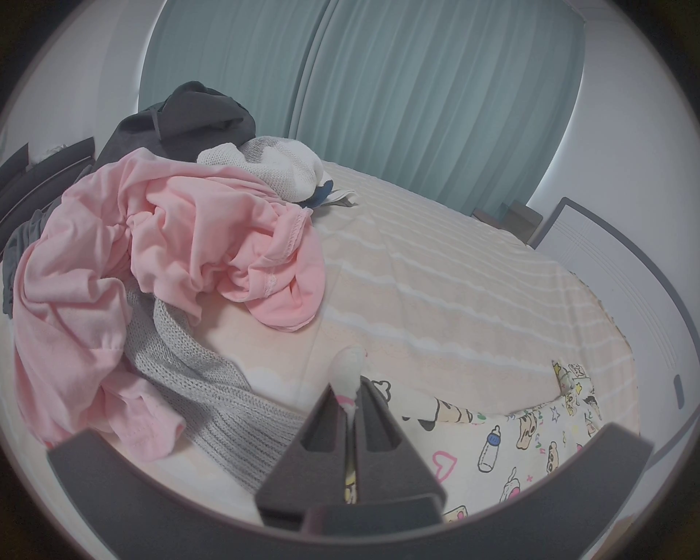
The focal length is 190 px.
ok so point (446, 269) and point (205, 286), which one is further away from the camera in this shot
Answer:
Point (446, 269).
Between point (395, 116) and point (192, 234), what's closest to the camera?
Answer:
Point (192, 234).
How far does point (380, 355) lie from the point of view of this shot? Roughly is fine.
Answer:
159 millimeters.
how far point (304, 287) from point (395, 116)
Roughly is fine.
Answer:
1231 millimeters.
